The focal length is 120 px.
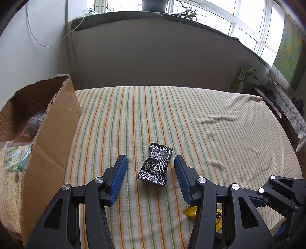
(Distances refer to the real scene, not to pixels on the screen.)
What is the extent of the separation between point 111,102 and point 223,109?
0.687ft

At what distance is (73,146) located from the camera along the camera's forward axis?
123mm

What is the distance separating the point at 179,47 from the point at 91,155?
0.63 m

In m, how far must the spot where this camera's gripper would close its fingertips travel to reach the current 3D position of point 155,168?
0.02

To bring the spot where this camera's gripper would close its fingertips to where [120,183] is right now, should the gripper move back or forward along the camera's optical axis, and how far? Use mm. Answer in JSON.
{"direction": "back", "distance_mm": 41}

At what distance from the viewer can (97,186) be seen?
0.07m

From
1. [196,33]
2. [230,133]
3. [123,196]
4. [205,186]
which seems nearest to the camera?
[205,186]

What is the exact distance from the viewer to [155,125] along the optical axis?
0.521 ft

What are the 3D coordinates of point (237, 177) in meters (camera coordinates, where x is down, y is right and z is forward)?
(0.068, 0.119, 0.117)

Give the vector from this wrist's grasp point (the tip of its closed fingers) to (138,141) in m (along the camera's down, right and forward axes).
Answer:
(-0.018, -0.015, 0.010)

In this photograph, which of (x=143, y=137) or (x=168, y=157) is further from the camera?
(x=143, y=137)

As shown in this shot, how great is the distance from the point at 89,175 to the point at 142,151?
0.218ft

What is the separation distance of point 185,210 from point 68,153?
144 mm

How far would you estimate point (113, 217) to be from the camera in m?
0.08

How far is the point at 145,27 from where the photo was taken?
405 millimetres

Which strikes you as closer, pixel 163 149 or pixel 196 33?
pixel 163 149

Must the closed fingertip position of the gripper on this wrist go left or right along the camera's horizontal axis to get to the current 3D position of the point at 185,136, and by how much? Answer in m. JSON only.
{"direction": "right", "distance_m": 0.047}

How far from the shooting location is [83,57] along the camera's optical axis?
466mm

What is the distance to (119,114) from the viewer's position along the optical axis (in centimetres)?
16.5

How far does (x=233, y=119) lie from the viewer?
188 millimetres

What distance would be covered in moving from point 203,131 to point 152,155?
89 millimetres

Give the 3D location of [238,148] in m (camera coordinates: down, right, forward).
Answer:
(0.033, 0.141, 0.149)

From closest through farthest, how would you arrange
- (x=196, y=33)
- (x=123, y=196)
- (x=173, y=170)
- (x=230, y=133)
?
(x=123, y=196), (x=173, y=170), (x=230, y=133), (x=196, y=33)

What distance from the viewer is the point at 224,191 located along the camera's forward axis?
0.209 feet

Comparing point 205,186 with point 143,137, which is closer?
point 205,186

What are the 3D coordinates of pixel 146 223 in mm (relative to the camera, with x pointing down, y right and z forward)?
(90, -3, 83)

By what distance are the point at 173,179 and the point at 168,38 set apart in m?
0.60
